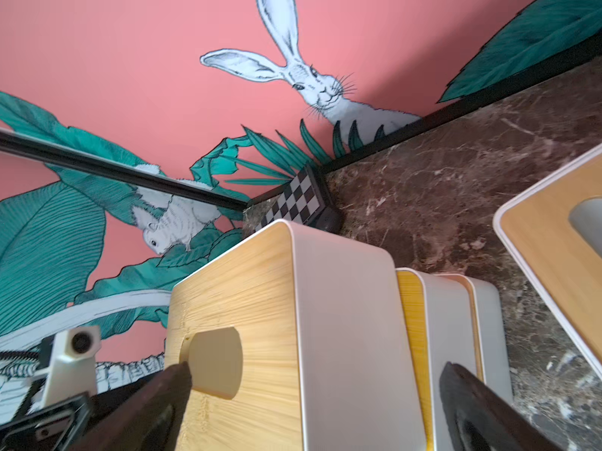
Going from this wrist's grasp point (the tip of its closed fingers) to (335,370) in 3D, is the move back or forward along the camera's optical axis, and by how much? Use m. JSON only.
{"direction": "forward", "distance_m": 0.017}

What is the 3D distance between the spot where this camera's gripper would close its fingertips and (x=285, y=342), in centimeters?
2.0

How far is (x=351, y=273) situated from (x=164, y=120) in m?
0.488

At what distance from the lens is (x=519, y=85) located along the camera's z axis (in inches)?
12.01

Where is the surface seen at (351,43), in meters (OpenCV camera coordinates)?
(0.060, -0.201, 0.301)

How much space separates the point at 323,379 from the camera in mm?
105

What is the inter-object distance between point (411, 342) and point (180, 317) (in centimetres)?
19.2

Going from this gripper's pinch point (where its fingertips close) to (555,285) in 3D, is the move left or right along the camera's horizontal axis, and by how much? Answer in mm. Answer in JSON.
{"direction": "right", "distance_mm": 211}

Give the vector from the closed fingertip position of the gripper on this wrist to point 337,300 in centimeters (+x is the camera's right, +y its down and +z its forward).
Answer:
(1.4, -1.8, 3.3)

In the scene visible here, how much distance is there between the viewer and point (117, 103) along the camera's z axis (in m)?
0.450

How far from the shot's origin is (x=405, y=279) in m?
0.168

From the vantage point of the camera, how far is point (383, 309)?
0.149 m

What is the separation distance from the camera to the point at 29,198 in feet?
1.877

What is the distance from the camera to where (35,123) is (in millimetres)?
520

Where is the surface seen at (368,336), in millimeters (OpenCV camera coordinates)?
(37, 56, 133)

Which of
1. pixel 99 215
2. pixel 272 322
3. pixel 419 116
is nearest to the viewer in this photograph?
pixel 272 322

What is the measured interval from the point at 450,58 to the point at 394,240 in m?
0.232

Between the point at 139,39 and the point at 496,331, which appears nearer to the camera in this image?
the point at 496,331

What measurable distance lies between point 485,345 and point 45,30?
0.590m

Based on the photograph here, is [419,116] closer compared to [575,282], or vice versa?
[575,282]

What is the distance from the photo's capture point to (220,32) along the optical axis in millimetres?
310

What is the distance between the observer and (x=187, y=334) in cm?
20.7

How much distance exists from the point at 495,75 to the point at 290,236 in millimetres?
372

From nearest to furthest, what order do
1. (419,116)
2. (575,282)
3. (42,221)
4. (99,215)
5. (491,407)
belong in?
(491,407), (575,282), (419,116), (42,221), (99,215)

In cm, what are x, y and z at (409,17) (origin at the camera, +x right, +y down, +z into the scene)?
(11.6, -20.5, 26.7)

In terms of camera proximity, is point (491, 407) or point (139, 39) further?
point (139, 39)
